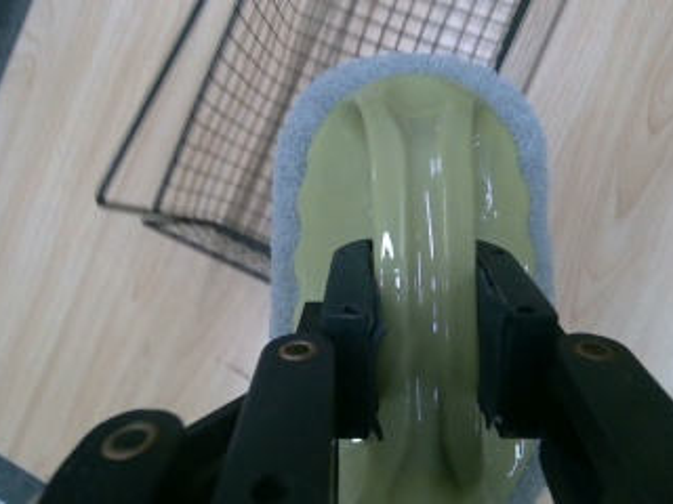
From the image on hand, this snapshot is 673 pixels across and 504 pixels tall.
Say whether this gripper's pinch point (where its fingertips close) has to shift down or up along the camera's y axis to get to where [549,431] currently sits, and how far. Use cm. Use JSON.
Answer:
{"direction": "down", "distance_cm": 2.1}

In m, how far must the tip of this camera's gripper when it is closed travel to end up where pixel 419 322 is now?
0.028

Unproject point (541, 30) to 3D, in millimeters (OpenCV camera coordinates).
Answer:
(133, -144, 286)

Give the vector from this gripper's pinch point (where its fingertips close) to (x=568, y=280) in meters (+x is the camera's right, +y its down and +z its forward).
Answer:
(0.130, 0.011, 0.167)

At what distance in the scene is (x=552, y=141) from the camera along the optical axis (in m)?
0.283

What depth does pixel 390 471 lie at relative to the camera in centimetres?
8.4

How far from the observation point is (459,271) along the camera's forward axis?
8.6 centimetres

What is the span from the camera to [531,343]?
74mm

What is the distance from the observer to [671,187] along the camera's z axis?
0.872ft

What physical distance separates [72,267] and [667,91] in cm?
43.7

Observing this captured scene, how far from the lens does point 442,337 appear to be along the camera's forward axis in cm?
8.5

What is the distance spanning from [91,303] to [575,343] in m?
0.371

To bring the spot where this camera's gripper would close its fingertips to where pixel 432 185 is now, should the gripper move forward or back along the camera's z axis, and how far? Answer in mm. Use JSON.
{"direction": "back", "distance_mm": 25}

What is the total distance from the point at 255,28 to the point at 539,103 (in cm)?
20.6

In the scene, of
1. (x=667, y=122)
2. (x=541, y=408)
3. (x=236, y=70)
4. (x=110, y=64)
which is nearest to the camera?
(x=541, y=408)

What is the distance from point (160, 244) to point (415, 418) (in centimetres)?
30.5

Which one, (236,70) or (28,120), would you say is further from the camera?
(28,120)

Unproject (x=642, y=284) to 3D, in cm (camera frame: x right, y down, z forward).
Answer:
(19.1, 2.0, 26.9)

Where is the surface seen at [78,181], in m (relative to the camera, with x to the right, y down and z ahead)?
(-0.199, -0.055, 0.368)

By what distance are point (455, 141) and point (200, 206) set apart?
0.277 m

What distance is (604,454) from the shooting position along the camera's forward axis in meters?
0.051

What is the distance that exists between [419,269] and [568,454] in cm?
3.9

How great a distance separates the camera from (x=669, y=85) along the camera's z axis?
0.877 ft

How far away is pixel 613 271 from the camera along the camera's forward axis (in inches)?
10.76

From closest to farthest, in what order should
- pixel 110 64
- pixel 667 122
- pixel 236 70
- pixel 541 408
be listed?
pixel 541 408, pixel 667 122, pixel 236 70, pixel 110 64

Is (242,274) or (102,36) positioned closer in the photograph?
(242,274)

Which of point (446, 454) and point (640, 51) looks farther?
point (640, 51)
